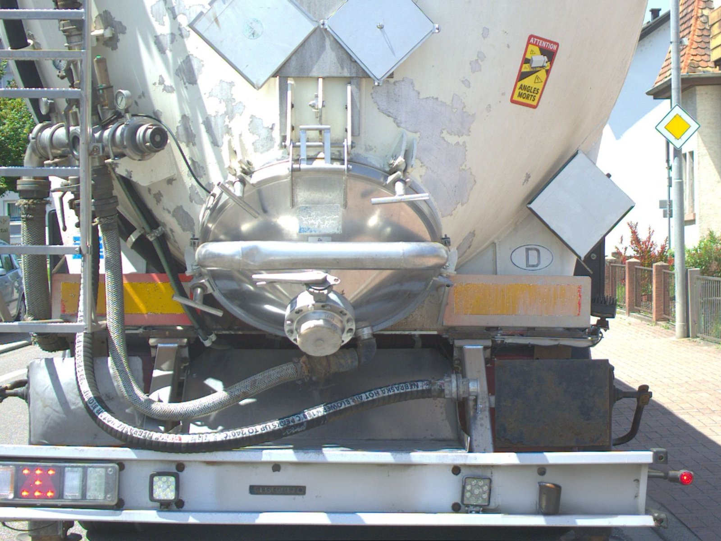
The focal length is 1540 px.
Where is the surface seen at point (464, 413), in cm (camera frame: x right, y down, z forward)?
(37, 50, 543)

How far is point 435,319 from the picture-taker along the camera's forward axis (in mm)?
5894

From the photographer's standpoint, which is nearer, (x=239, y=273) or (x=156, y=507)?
(x=156, y=507)

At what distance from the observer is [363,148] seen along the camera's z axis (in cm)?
516

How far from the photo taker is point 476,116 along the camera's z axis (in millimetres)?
5330

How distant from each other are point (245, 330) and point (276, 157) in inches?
34.2

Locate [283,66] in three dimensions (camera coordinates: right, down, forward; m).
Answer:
(-0.25, -0.67, 5.09)

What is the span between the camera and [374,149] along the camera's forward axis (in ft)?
17.1

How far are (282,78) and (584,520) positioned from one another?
68.3 inches

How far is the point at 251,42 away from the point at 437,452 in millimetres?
1642

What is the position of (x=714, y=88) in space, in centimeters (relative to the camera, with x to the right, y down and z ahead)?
(690, -353, 2995)

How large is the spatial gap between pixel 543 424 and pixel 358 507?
2.37ft

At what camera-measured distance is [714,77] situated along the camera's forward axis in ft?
97.1

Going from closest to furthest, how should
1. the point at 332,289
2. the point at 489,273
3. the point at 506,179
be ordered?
the point at 332,289 → the point at 506,179 → the point at 489,273

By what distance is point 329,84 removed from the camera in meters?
5.14

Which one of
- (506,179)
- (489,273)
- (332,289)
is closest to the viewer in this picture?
(332,289)

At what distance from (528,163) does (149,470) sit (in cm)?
174

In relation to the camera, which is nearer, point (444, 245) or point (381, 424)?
point (444, 245)

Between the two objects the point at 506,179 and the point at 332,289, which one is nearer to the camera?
the point at 332,289

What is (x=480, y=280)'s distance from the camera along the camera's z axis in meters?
5.94

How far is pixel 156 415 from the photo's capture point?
5.35m

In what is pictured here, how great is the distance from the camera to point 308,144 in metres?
5.02

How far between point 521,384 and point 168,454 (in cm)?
127
